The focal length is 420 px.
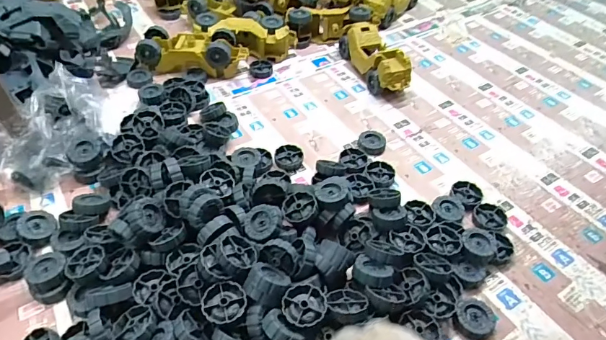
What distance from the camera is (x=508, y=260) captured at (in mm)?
468

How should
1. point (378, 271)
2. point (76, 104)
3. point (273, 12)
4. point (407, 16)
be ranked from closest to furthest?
point (378, 271) → point (76, 104) → point (273, 12) → point (407, 16)

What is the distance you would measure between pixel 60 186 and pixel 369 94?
455mm

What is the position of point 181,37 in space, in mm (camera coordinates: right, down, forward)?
(-197, -214, 683)

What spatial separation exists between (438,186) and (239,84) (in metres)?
0.352

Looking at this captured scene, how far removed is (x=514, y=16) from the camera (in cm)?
85.8

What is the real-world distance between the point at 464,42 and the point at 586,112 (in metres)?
0.249

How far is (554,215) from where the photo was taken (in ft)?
1.682

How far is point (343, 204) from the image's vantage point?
0.470 meters

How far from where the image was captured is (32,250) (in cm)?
44.7

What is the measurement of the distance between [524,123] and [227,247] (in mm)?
482

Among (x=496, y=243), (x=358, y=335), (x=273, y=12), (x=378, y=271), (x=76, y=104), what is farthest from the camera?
(x=273, y=12)

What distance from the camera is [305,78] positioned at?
2.296ft

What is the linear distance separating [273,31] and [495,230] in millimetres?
461

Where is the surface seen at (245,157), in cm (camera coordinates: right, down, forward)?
(-7.4, -1.6, 54.3)

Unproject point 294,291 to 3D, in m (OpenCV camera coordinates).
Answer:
(-0.008, 0.111, 0.385)

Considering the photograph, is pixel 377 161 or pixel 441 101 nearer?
pixel 377 161

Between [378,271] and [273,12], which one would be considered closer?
[378,271]

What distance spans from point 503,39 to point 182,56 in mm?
589

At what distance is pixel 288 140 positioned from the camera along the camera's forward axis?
1.965 feet

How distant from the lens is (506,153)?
58.3cm

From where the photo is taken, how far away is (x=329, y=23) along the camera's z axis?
75.6 centimetres

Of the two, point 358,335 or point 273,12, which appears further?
point 273,12
